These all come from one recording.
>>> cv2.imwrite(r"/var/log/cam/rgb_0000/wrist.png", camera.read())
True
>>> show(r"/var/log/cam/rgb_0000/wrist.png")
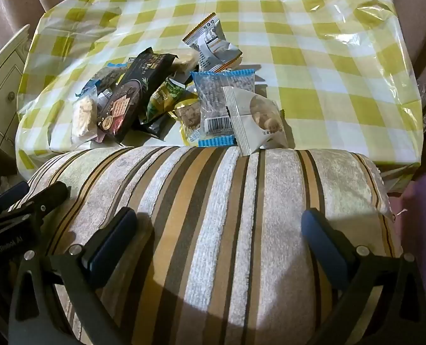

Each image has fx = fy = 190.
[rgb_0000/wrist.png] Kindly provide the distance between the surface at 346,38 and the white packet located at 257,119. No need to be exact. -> approx. 0.33 meters
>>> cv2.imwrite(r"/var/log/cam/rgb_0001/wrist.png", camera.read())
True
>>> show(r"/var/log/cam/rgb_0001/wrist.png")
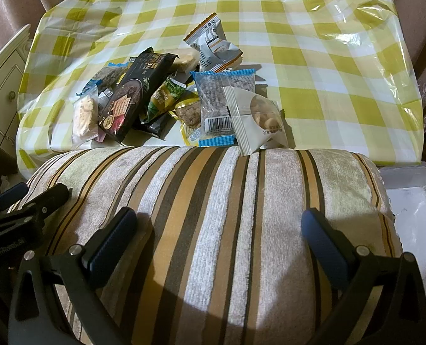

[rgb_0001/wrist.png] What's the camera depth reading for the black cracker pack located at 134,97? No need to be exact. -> approx. 0.20 meters
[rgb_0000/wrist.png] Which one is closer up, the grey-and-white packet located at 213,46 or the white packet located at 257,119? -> the white packet
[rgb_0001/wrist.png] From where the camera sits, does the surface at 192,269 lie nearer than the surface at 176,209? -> yes
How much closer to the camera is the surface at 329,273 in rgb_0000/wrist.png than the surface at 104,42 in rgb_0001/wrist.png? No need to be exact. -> 0.30 meters
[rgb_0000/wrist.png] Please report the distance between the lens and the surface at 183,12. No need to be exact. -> approx. 0.36 meters
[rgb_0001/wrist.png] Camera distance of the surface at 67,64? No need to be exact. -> approx. 0.34 meters
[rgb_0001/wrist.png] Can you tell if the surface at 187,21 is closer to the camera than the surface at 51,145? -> no
